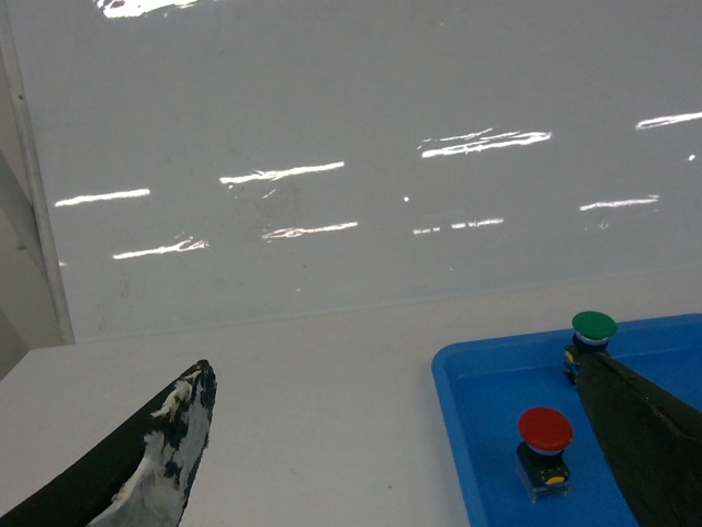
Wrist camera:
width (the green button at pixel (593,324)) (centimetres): 3.8
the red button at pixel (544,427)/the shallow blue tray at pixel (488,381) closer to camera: red button
